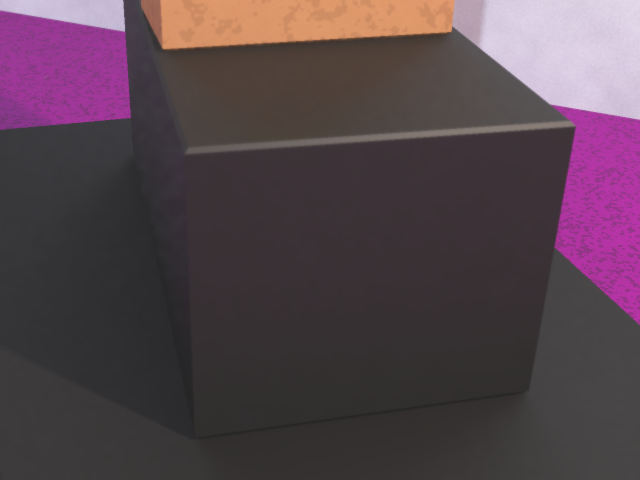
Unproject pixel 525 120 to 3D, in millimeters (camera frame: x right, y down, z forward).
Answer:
(37, -21, 172)

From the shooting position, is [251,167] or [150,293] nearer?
[251,167]

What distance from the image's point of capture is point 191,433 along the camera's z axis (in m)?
0.187

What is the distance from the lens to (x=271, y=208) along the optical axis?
0.541ft

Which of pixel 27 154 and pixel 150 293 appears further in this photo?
pixel 27 154

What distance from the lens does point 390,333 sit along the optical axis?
0.185 m

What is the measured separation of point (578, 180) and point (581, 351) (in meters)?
0.151

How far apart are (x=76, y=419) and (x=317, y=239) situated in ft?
0.205

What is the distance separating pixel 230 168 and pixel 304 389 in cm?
5.0

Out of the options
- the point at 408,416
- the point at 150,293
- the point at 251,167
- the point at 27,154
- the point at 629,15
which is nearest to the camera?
the point at 251,167

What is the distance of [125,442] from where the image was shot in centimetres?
18.4

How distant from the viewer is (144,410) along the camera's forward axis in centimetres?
19.3

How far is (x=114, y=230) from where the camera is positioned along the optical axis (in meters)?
0.257

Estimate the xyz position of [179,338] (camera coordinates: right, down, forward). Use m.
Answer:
(-0.029, 0.020, 0.198)

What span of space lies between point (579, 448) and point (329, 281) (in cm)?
6.0

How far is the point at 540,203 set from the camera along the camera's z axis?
0.179 meters

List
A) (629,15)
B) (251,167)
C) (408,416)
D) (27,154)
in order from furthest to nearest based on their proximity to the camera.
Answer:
(629,15), (27,154), (408,416), (251,167)

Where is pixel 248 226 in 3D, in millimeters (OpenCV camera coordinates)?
(-12, -2, 165)

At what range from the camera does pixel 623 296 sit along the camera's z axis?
0.285 meters

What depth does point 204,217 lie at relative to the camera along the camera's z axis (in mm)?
162

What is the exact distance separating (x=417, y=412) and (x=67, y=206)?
12.4 cm

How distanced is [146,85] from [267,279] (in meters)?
0.072

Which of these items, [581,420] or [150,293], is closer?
[581,420]
